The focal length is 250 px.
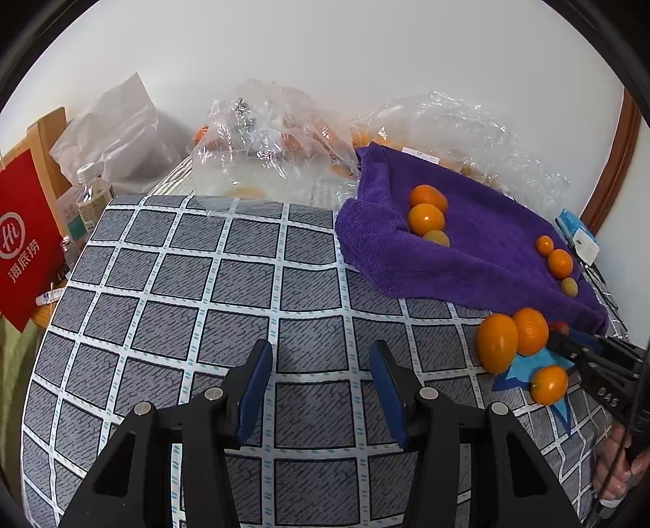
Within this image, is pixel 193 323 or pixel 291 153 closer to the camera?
pixel 193 323

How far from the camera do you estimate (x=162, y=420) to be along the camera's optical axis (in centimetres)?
6.0

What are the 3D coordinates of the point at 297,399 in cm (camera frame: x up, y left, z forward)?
(-5.7, 1.1, 11.1)

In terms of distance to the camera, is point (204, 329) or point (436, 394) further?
point (204, 329)

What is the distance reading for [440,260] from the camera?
0.482 ft

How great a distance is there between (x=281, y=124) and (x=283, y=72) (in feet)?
0.618

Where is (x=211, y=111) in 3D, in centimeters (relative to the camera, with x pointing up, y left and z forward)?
(21.5, 13.7, 23.9)

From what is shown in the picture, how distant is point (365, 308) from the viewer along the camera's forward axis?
15.3cm

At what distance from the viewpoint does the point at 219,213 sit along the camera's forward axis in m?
0.180

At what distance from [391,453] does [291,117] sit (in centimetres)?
31.8

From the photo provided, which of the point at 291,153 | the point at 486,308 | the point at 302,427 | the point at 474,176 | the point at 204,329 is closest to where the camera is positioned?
the point at 302,427

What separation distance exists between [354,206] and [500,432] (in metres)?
0.136

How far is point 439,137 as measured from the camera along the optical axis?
326mm

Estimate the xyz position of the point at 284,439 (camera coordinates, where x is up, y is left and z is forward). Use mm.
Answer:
(-72, 17, 97)

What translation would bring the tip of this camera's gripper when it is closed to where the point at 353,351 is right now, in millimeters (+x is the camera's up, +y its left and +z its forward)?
(-3, -18, 1)

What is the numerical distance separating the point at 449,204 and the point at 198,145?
294 millimetres

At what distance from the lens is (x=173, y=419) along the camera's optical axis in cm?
6.1

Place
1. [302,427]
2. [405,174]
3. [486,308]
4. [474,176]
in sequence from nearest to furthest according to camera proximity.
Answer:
[302,427] → [486,308] → [405,174] → [474,176]

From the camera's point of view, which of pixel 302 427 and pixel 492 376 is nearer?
pixel 302 427

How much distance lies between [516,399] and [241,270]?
209 millimetres

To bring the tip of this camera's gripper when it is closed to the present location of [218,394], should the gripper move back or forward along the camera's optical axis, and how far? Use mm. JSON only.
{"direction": "back", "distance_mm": 58}

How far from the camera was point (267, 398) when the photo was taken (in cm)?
11.0

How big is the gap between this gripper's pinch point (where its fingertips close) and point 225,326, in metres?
0.054

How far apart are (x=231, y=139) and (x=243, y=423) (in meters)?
0.245

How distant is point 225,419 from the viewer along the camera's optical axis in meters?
0.065

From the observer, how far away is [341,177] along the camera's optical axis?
0.257 metres

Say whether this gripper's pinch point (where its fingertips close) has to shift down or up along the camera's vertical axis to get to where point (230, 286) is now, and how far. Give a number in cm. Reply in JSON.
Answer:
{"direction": "up", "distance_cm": 3.2}
